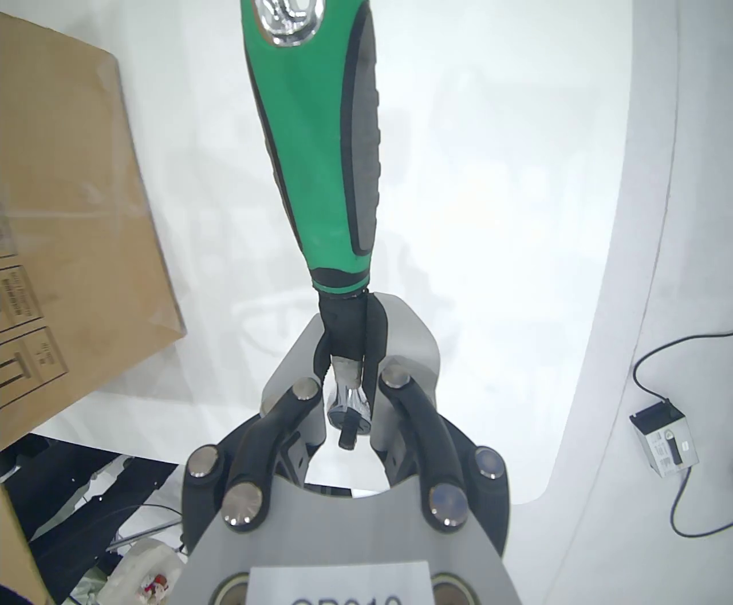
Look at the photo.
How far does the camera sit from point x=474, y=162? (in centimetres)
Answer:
17.4 centimetres.
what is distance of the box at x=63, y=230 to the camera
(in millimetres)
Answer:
176 millimetres.
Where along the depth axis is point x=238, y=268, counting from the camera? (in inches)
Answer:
9.5 inches.
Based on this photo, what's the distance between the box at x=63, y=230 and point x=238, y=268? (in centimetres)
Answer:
11.7 centimetres.
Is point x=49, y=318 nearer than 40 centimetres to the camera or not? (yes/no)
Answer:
Yes.
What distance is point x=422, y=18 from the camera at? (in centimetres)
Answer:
15.2 centimetres.
